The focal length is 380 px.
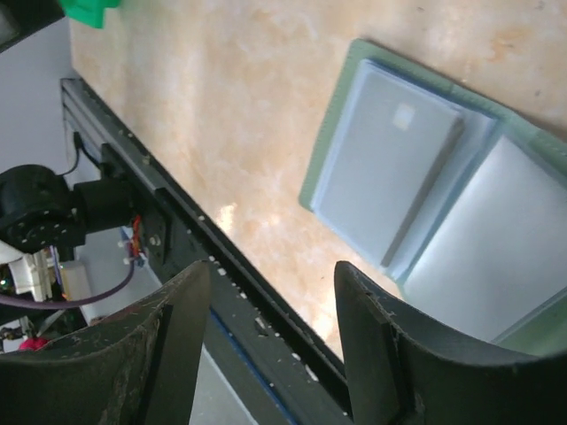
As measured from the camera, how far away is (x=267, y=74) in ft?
0.836

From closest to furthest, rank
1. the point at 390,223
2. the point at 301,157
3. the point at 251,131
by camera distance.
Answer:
the point at 390,223 → the point at 301,157 → the point at 251,131

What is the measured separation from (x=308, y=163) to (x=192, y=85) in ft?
0.494

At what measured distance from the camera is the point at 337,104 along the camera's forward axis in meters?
0.216

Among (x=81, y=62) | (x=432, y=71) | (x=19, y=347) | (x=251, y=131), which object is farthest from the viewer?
(x=19, y=347)

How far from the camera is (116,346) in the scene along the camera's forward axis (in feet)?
0.227

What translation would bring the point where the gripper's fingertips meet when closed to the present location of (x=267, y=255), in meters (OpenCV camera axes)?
(-0.008, 0.012, 0.152)

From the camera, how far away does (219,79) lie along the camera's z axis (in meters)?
0.298

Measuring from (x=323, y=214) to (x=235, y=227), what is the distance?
121 millimetres

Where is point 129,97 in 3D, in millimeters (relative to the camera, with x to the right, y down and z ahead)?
(-178, -133, 441)

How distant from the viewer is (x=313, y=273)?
0.870 ft

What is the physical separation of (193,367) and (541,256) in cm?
11.8

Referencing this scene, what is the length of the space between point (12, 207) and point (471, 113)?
41.2cm

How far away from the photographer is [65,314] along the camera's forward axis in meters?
2.621

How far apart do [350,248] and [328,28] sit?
0.125 metres

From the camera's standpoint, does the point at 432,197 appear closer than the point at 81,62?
Yes

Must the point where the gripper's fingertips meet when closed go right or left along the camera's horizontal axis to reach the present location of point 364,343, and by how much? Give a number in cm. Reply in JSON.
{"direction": "right", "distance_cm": 2.5}

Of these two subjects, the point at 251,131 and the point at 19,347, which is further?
the point at 19,347

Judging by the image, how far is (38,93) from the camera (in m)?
0.629

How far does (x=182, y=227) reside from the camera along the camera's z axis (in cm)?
40.6

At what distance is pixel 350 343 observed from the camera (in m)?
0.116

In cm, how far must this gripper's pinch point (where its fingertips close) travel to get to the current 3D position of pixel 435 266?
8.0

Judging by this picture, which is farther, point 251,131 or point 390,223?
point 251,131

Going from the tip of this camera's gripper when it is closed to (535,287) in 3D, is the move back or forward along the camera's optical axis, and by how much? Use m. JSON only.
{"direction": "back", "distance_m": 0.024}

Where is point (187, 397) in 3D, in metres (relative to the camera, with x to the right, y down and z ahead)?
(-0.027, 0.053, 0.109)

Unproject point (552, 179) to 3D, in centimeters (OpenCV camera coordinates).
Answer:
(9.2, -1.1, 13.0)
